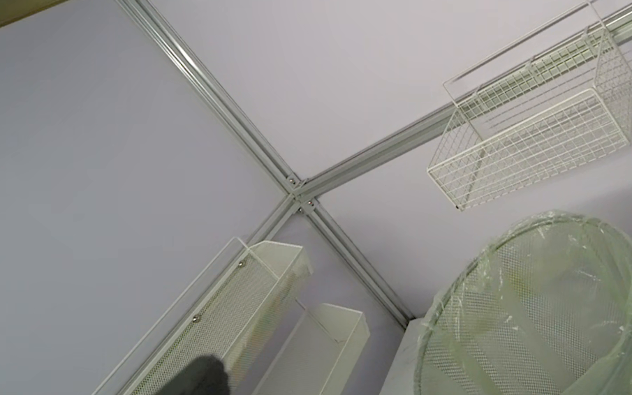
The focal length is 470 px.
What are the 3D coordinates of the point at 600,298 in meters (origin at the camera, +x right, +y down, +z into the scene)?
(0.342, 0.120, 0.532)

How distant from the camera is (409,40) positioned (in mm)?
715

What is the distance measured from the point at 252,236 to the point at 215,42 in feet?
1.21

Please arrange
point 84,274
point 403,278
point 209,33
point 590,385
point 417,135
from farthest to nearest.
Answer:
point 403,278 → point 209,33 → point 84,274 → point 417,135 → point 590,385

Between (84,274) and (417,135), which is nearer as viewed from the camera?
(417,135)

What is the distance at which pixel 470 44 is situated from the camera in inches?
25.90

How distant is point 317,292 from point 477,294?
21.95 inches

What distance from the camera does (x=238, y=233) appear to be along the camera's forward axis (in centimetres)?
104.0

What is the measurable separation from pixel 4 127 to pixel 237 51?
1.178 ft

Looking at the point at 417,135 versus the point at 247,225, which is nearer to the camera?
the point at 417,135

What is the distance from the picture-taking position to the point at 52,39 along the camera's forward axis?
93.9 centimetres

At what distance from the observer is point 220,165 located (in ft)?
3.45

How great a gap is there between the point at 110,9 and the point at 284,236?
0.54 meters

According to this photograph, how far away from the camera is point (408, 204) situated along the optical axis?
966mm

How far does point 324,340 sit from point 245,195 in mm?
319

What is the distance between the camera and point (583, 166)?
0.69m

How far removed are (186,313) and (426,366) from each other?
1.717 ft

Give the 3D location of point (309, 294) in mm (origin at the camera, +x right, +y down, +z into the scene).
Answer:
(-1, 185, 1092)

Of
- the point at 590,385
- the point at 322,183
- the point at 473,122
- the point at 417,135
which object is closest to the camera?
the point at 590,385

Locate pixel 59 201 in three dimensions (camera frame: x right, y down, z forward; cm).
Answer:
(-38.7, -0.7, 89.8)

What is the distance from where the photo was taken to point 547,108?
2.116ft

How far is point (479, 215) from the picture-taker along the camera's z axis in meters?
0.88

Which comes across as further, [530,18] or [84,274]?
[84,274]
